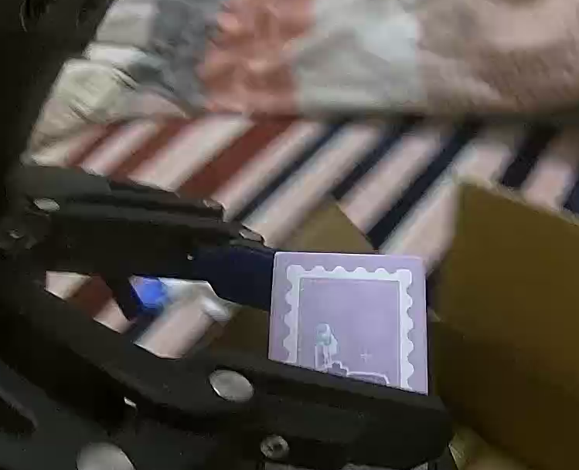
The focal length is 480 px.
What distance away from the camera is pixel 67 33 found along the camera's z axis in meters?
0.081

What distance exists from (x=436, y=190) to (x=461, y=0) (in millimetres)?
199

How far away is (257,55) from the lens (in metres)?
0.570

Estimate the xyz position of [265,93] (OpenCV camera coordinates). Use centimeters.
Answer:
(-3.2, -17.7, 57.7)

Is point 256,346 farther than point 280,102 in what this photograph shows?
No

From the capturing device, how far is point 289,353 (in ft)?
0.343

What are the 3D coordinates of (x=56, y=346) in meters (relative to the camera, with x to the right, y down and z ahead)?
(-0.039, 0.017, 0.071)

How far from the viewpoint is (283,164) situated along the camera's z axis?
1.665 ft

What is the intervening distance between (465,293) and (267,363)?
5.32 inches

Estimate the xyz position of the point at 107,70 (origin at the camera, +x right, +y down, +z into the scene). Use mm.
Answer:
(-306, -286, 731)

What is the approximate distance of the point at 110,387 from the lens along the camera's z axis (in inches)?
2.72

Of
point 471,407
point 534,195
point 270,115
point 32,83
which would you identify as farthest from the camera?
point 270,115

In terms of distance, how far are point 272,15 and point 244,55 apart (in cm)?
6.2

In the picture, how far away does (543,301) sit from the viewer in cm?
16.4

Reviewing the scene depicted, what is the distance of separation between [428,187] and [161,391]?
1.282ft

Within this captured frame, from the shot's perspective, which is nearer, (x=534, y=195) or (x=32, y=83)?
(x=32, y=83)

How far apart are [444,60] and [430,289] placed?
0.239 m

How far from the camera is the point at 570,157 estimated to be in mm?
406

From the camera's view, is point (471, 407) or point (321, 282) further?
point (471, 407)

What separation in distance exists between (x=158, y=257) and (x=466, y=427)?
8.54 inches

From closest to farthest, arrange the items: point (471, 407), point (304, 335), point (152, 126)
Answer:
1. point (304, 335)
2. point (471, 407)
3. point (152, 126)

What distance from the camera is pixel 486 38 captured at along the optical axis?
0.393m

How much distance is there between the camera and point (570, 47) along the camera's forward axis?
1.095 feet
